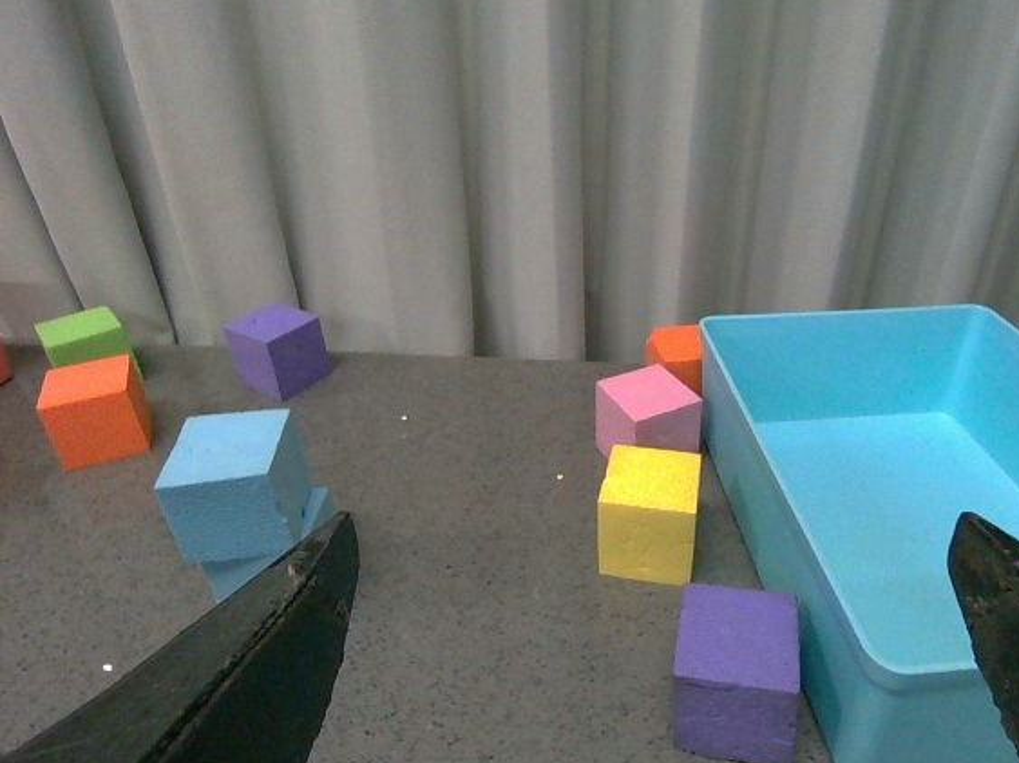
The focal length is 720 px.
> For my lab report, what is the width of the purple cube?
5.7 cm wide.
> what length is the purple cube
Estimated 8.2 cm.
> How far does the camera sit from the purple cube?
Around 33.7 cm.
